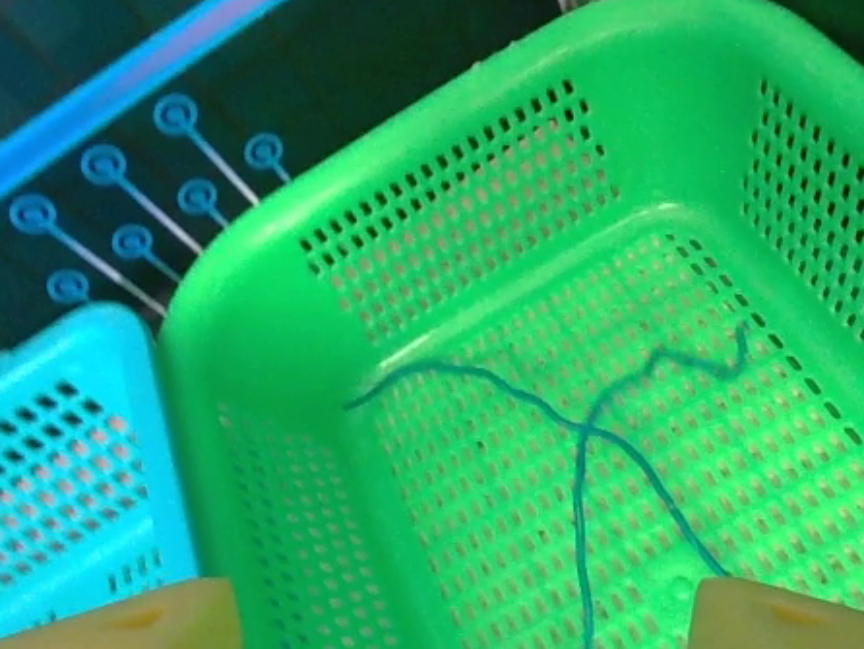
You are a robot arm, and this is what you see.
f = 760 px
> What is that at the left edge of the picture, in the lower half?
It's a light blue plastic basket with holes in its sides.
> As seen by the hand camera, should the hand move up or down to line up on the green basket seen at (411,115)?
Up.
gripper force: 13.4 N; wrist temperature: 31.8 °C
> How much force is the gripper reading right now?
The gripper force reads 13.4 N.
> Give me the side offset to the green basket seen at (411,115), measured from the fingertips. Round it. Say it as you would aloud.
Left: two centimetres.
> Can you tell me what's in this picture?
A robot's gripper is held over a plastic basket with two thin, wavy blue-green strands in it, beside another basket and some metal prongs with round blue ends.
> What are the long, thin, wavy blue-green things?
Strands of string or cord
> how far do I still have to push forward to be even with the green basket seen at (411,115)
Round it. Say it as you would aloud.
Twenty-four centimetres.
